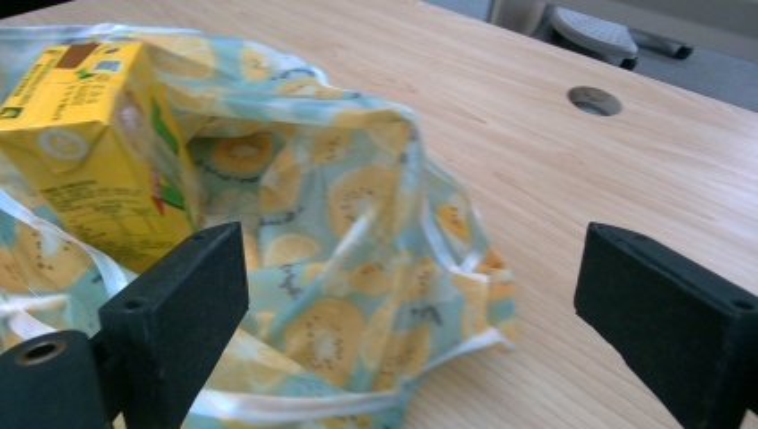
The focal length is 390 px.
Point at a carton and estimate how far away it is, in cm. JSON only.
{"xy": [90, 142], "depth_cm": 14.8}
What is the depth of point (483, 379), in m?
0.191
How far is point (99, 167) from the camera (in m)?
0.156
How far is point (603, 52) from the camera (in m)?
1.584
